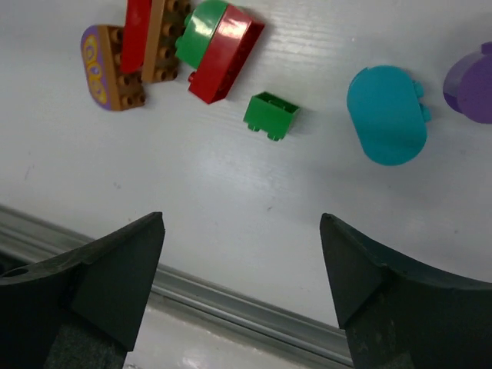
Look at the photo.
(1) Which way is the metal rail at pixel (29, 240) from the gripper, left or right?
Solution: Left.
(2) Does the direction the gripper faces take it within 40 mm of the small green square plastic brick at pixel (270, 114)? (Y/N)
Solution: Y.
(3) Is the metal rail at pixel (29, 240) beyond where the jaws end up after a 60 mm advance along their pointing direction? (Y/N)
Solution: Y.
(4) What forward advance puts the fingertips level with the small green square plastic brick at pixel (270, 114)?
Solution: ~87 mm.
